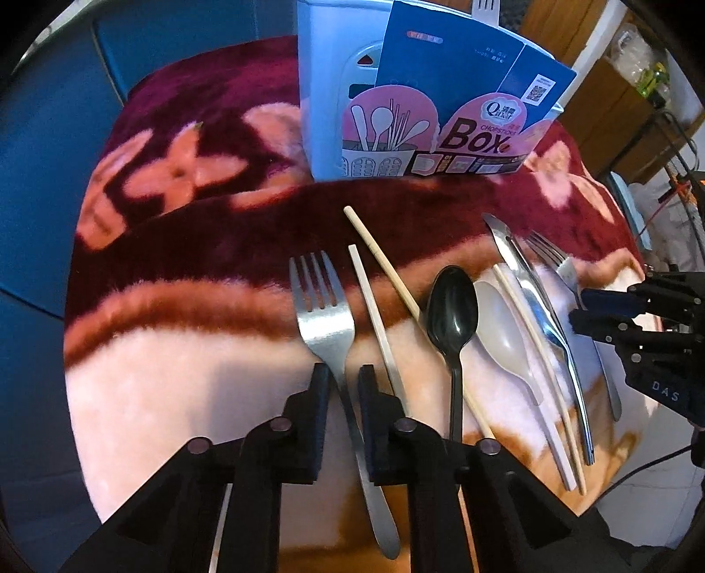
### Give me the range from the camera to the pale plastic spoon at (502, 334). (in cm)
~12.8 cm.

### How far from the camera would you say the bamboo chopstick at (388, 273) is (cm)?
~13.4 cm.

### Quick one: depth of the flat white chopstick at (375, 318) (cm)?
~12.7 cm.

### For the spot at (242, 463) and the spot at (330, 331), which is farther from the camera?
The spot at (330, 331).

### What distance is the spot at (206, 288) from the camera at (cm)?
~12.7 cm.

